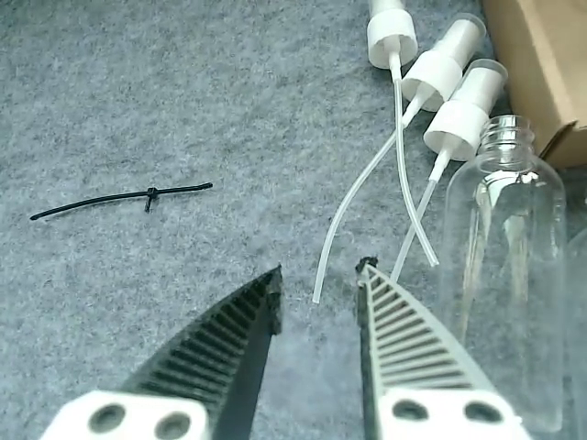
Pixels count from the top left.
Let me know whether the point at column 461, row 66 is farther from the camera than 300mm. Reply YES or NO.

NO.

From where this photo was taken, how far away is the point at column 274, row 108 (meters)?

0.22m.

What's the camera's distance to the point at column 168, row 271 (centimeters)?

21cm.

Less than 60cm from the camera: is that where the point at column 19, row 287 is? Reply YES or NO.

YES.

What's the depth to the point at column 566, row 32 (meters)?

0.19m.

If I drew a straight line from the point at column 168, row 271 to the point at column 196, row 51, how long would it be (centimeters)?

13cm.

